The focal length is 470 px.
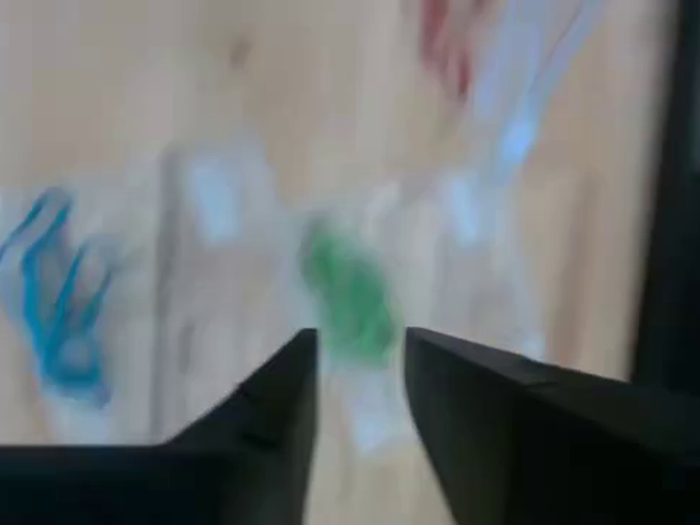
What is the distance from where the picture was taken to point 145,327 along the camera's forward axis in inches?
10.28

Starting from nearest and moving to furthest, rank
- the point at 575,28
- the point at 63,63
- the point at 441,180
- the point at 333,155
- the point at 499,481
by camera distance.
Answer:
the point at 499,481 → the point at 63,63 → the point at 333,155 → the point at 441,180 → the point at 575,28

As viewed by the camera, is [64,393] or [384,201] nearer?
[64,393]

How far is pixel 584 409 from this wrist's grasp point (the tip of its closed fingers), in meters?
0.054

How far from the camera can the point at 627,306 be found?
0.393m

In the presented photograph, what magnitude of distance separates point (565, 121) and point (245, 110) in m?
0.234

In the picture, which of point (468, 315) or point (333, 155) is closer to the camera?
point (333, 155)

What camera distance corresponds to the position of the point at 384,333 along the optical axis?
31.2cm

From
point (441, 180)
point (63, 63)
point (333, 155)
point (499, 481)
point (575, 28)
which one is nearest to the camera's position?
point (499, 481)

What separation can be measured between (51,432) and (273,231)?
0.547 ft

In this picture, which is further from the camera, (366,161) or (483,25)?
(483,25)

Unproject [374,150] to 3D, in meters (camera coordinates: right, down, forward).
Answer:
(0.015, -0.071, 0.305)

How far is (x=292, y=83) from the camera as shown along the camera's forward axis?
0.283 m

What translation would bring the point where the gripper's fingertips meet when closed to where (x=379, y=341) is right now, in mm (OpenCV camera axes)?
(17, 33, 202)

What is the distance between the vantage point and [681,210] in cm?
38.1

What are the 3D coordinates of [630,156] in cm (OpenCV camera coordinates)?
(21.7, -8.2, 38.4)

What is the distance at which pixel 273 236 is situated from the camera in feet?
0.934

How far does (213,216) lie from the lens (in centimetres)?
27.1

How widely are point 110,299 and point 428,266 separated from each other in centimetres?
19.9

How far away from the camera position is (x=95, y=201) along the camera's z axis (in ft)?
0.813

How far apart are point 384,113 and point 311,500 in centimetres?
25.5

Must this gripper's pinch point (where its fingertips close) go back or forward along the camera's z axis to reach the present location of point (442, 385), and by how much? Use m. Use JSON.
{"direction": "back", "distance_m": 0.023}

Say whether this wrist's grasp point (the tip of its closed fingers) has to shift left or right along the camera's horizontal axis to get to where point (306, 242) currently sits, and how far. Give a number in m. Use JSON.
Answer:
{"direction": "left", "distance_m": 0.029}

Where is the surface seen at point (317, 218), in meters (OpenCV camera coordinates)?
(-0.021, -0.028, 0.294)

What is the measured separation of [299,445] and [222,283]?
0.217m

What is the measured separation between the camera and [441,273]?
328mm
